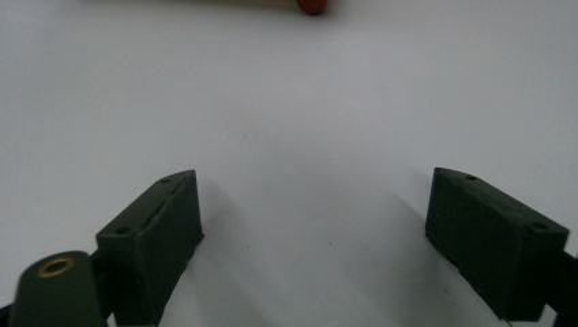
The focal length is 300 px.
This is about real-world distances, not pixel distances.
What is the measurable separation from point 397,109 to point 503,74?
2.45 inches

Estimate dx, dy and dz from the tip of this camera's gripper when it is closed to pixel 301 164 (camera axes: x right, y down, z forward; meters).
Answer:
(-0.004, -0.006, 0.001)

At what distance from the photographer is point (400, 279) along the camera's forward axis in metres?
0.094

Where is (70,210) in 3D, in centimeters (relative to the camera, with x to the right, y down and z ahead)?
(-7.3, 1.6, 9.9)

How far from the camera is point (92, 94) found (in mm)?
127

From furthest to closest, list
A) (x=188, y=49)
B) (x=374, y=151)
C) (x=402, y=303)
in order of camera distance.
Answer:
(x=188, y=49) > (x=374, y=151) > (x=402, y=303)

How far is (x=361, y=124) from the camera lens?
124 millimetres

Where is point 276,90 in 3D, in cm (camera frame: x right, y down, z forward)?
(-0.6, -3.2, 13.2)

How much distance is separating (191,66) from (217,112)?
0.032 m

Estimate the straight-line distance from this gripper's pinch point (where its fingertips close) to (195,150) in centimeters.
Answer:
4.6

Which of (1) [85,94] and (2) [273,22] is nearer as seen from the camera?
(1) [85,94]

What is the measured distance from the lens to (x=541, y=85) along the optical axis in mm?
141

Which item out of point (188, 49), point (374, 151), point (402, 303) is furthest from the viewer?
point (188, 49)

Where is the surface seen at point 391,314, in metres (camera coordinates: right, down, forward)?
(0.031, 0.046, 0.089)

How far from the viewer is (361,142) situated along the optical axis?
120 millimetres

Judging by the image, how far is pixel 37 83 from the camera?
5.07 inches

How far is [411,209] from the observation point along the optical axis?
106 millimetres

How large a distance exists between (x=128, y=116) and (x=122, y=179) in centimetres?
3.0

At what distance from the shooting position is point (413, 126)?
12.5 cm

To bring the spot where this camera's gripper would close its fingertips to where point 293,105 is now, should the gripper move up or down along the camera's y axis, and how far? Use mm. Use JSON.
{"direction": "up", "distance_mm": 31}

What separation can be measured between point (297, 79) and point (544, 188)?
10.8 centimetres

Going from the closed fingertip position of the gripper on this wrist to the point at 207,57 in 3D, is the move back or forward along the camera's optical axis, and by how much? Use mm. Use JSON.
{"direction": "forward", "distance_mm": 29}

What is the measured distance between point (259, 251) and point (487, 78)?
5.25 inches

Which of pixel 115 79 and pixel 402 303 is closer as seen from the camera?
pixel 402 303

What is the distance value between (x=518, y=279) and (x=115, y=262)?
0.269ft

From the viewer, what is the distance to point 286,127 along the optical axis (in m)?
0.122
